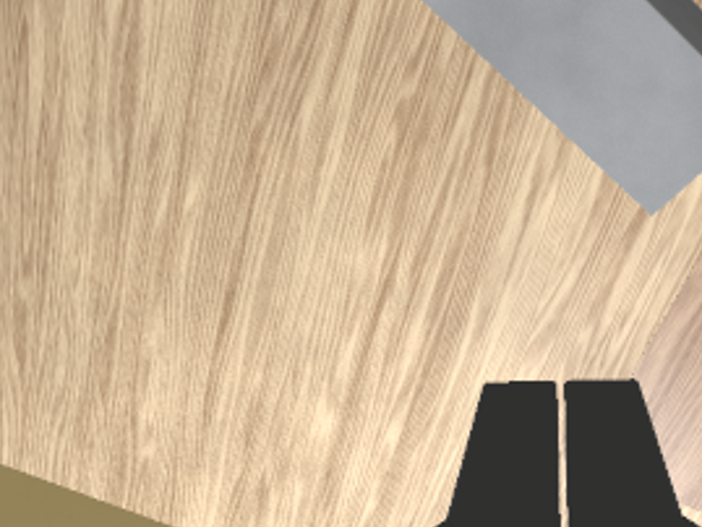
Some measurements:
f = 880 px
**Question:** What's the length of the vector from the spot at (116,9) to the block @ (598,37), in millimeters?
**Answer:** 279 mm

**Question:** Let me know the depth of the spot at (520,178). Use millimeters.
**Answer:** 468 mm

**Question:** is the block @ (598,37) nearer to camera compared to the spot at (489,369)
Yes or no?
**Answer:** Yes

**Question:** Give the 3D distance separating the spot at (150,330) and the spot at (520,178). Use millimeters.
**Answer:** 271 mm

**Question:** Give me the range from the camera to the spot at (137,45). Use millimeters.
**Answer:** 511 mm

**Question:** What's the z-distance of the spot at (116,9) from the camera, in millimeters?
**Answer:** 505 mm

**Question:** Straight-line distance, the spot at (137,45) to the spot at (489,369), in millimeters?
**Answer:** 269 mm

**Question:** Tell me if the spot at (150,330) is beyond 300 mm from the camera. Yes or no?
**Answer:** Yes

